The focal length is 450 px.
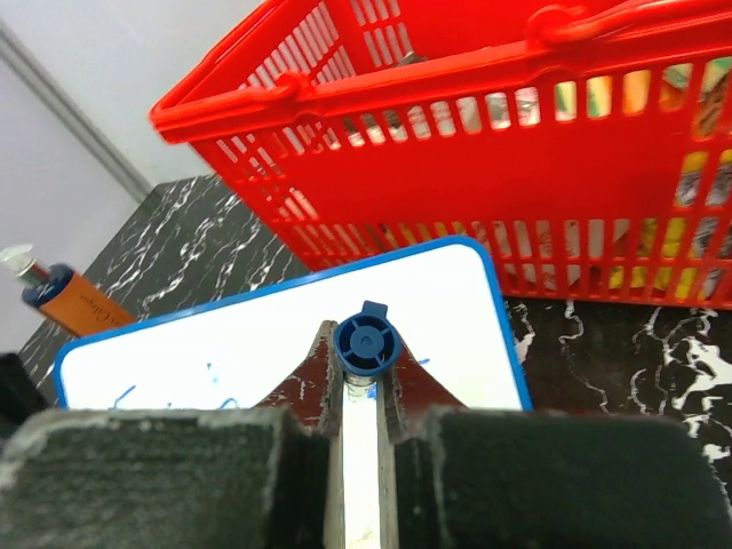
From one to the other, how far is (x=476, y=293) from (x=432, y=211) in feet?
0.297

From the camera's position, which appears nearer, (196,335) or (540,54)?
(540,54)

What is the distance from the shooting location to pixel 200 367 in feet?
0.942

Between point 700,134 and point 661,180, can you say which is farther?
point 661,180

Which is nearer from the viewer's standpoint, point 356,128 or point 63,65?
point 356,128

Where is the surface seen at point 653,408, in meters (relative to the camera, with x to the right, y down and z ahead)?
(0.192, 0.088, 0.300)

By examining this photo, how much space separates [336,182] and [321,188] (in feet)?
0.054

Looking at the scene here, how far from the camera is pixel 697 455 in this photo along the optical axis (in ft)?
0.123

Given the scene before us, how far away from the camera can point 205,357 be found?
11.29 inches

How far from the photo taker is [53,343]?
64.2 cm

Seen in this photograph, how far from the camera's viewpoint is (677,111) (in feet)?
0.684

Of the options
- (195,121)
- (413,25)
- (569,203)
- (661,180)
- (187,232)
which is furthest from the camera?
(187,232)

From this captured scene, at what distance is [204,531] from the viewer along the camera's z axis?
0.034 m

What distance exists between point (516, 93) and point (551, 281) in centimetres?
18.2

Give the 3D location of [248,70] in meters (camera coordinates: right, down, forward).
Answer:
(-0.111, -0.191, 0.407)

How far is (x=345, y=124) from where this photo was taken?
290 mm

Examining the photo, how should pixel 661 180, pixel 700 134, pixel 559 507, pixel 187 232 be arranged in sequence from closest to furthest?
1. pixel 559 507
2. pixel 700 134
3. pixel 661 180
4. pixel 187 232

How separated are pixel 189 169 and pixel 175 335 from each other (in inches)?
24.72

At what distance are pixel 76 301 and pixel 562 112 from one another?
48.8 cm

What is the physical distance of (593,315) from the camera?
36.1cm

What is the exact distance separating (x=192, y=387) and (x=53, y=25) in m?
0.676

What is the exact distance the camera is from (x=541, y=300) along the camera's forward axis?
0.387 metres

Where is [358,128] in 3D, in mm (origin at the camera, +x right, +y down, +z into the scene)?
(-8, -95, 283)
